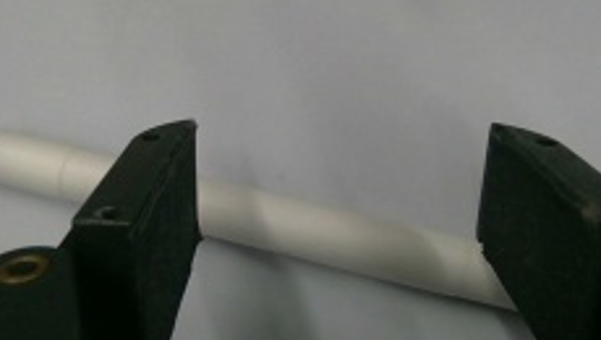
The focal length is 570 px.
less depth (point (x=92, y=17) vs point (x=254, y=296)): Point (x=254, y=296)
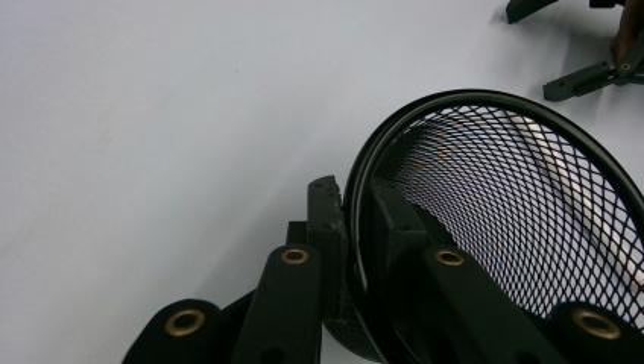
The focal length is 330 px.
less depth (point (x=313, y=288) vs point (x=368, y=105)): Point (x=313, y=288)
